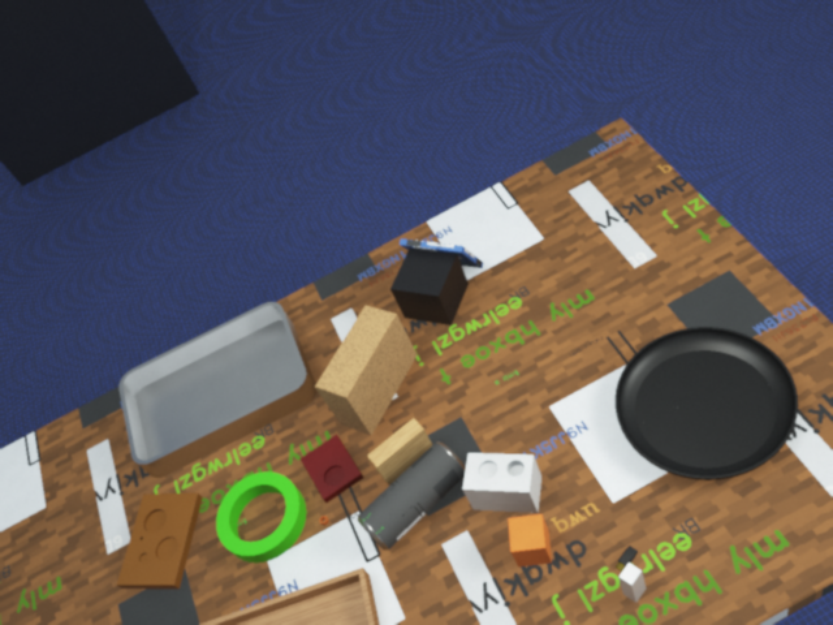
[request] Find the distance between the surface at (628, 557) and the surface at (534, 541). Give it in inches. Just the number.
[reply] 4.0
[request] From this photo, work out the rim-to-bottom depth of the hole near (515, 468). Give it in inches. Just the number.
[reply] 0.5
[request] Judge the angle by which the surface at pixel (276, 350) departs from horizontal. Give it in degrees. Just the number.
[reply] 0
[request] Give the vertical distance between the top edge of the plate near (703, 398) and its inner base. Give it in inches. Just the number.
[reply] 0.7
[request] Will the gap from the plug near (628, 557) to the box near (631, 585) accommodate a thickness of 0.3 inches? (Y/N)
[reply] Y
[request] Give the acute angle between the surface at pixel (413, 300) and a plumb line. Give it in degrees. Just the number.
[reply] 0
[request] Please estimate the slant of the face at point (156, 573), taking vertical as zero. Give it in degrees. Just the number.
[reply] 90
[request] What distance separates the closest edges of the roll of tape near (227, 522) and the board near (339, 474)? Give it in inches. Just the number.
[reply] 0.8
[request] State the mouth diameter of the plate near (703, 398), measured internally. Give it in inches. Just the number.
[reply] 7.7
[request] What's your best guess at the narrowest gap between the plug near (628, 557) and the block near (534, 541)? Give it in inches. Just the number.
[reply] 2.7
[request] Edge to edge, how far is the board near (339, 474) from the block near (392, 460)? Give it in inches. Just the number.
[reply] 1.0
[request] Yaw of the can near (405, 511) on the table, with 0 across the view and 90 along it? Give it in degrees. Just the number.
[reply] 41
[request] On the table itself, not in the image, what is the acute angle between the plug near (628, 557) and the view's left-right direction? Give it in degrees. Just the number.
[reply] 48
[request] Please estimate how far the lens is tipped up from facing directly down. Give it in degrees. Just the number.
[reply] 40
